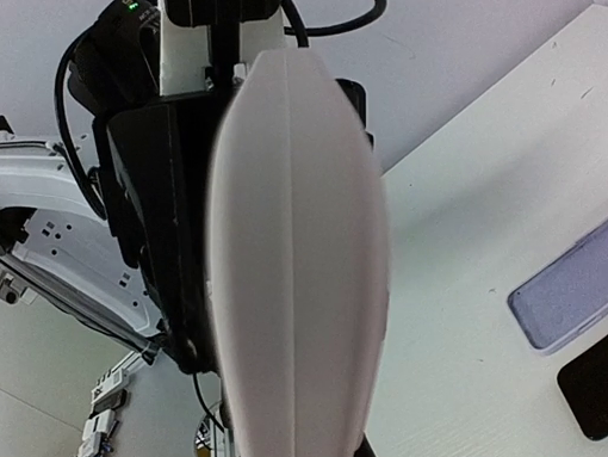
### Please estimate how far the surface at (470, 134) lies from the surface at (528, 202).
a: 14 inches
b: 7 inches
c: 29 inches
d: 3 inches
b

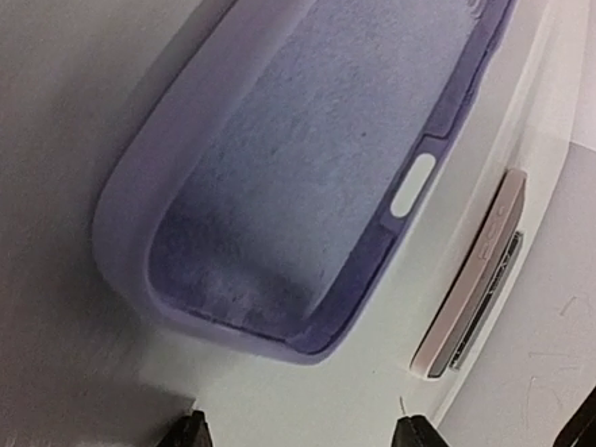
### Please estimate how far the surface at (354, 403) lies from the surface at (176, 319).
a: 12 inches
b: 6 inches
b

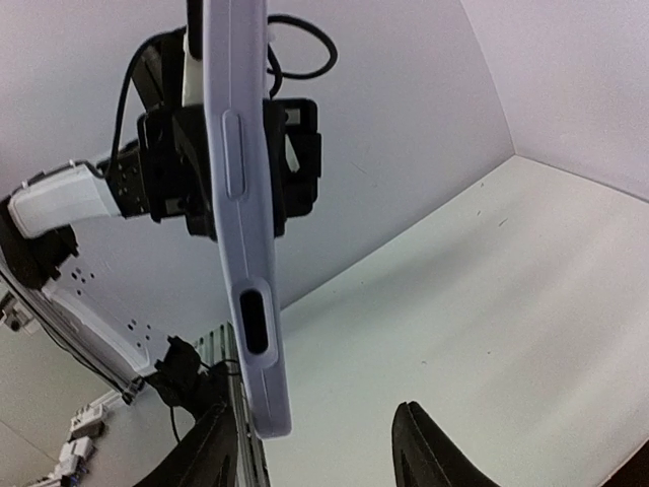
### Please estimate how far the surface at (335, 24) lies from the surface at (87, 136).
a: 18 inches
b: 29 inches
a

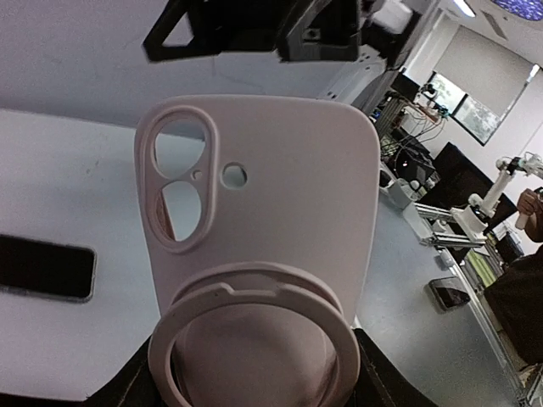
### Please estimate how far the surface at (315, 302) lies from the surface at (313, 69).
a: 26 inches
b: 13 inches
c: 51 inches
a

